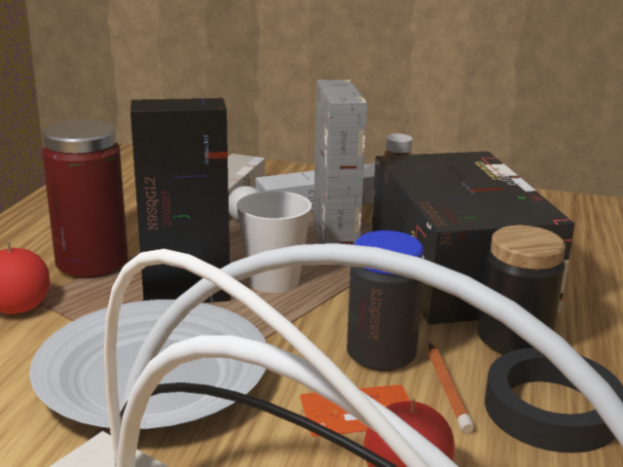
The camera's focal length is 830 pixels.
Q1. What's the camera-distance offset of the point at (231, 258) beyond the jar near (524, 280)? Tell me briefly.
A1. Roughly 0.199 metres.

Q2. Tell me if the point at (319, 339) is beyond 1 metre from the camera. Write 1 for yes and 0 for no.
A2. 0

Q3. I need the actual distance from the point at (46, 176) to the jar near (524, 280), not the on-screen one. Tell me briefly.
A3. Roughly 0.457 metres in a straight line.

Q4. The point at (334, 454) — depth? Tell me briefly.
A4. Roughly 0.601 metres.

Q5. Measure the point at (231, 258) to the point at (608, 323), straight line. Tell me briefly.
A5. About 0.387 metres apart.

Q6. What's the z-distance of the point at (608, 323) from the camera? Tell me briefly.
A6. Somewhere near 0.780 metres.

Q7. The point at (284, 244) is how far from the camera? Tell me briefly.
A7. It's about 0.790 metres away.

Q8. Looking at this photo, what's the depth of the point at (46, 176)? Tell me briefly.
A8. It's roughly 0.803 metres from the lens.

